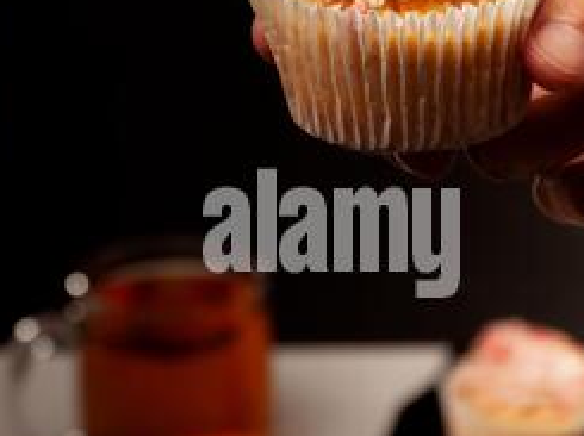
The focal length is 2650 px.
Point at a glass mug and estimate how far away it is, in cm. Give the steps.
Location: (156, 375)
Edges: (15, 329), (268, 413)
Apparent size = sqrt((268 - 15)**2 + (413 - 329)**2) = 267 px
Actual size ~ 9.5 cm
Distance from the camera = focal length * actual size / apparent size = 2650 * 9.5 / 267 = 94.3 cm
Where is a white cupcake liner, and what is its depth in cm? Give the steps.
Location: (404, 65)
Edges: (277, 67), (520, 63)
Apparent size = sqrt((520 - 277)**2 + (67 - 63)**2) = 243 px
Actual size ~ 6.0 cm
Distance from the camera = focal length * actual size / apparent size = 2650 * 6.0 / 243 = 65.4 cm
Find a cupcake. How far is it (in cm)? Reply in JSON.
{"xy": [394, 1], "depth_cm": 62.8}
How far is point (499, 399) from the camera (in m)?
1.005
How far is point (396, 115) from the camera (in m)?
0.661
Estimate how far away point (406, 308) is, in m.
1.317
